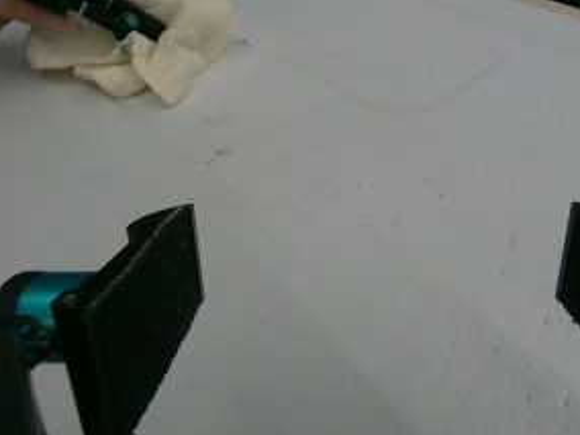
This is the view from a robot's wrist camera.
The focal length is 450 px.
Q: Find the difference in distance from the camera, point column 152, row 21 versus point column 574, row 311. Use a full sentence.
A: The depth of point column 152, row 21 exceeds that of point column 574, row 311 by 23.0 cm.
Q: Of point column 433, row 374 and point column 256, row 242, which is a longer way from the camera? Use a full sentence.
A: Between point column 256, row 242 and point column 433, row 374, the one that lies farther from the camera is point column 256, row 242.
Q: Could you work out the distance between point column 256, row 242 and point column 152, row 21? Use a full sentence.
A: In the real scene, point column 256, row 242 and point column 152, row 21 are separated by 20.0 cm, point to point.
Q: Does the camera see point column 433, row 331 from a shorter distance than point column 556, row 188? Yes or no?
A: yes
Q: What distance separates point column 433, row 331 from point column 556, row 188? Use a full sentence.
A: The distance of point column 433, row 331 from point column 556, row 188 is about 11.7 cm.
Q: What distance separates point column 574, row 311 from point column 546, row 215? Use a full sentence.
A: The Euclidean distance from point column 574, row 311 to point column 546, row 215 measures 14.3 cm.
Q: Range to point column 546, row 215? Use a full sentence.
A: Measured from the camera, point column 546, row 215 is 21.3 cm away.
